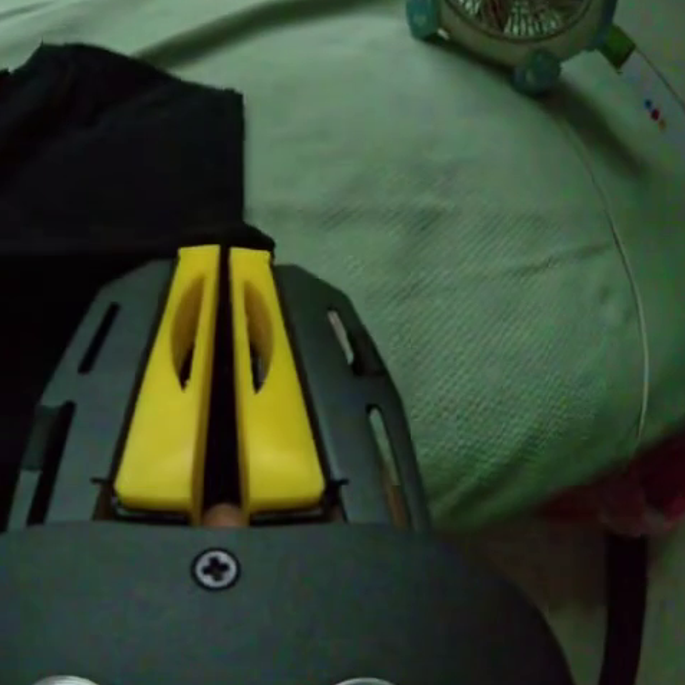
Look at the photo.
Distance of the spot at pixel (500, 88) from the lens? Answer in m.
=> 0.512 m
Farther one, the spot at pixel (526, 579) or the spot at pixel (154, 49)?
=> The spot at pixel (526, 579)
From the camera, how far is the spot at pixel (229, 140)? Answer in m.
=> 0.341 m
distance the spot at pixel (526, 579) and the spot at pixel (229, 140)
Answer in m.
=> 1.188 m
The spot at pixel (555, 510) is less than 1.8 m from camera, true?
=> Yes
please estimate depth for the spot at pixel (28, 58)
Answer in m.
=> 0.314 m
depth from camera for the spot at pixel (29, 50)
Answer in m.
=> 0.315 m
